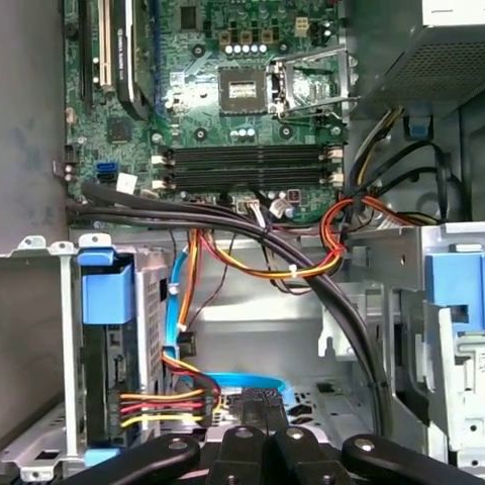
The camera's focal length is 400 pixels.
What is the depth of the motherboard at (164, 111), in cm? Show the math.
Actual size ≈ 23.8 cm
Edge pixels: (66, 111), (340, 111)
Size in the image = 340 − 66 = 274 px
Distance = focal length × actual size ÷ size in the image = 400 × 23.8 ÷ 274 = 34.7 cm
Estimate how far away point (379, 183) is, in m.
0.343
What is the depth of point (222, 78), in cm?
35.0
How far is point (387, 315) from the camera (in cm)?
25.4
